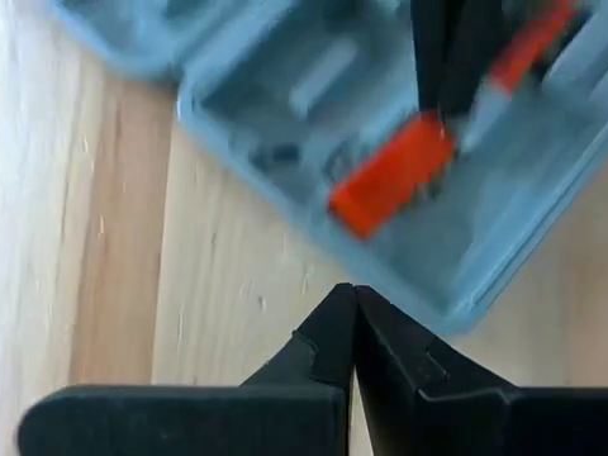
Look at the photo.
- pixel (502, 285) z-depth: 143 mm
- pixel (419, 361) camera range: 65 mm
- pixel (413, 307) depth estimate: 134 mm
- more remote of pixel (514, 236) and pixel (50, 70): pixel (50, 70)
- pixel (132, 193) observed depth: 157 mm
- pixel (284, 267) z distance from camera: 152 mm
